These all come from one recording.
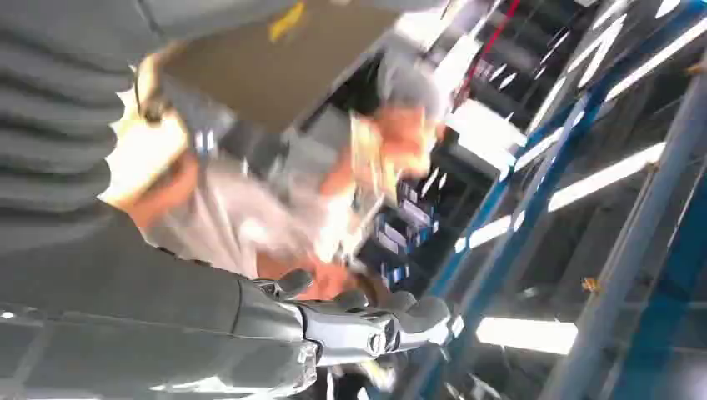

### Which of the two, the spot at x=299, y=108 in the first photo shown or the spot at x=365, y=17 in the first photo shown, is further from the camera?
The spot at x=365, y=17 in the first photo shown.

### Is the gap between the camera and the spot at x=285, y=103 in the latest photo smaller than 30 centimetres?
No.

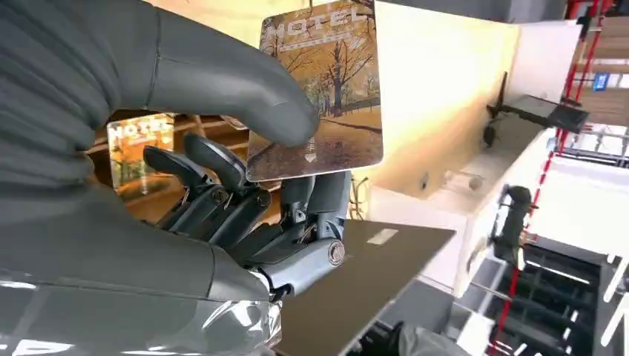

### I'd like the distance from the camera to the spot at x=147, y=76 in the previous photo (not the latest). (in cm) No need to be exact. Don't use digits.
Fifty-one centimetres.

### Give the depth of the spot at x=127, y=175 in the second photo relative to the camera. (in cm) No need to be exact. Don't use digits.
Twenty-nine centimetres.

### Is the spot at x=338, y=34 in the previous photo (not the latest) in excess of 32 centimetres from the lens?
Yes.

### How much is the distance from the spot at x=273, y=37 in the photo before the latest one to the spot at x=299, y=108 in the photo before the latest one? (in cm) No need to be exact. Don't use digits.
Fourteen centimetres.

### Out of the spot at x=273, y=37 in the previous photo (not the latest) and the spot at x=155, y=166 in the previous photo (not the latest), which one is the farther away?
The spot at x=155, y=166 in the previous photo (not the latest).

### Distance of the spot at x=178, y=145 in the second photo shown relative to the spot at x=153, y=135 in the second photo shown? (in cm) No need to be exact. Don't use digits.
Four centimetres.

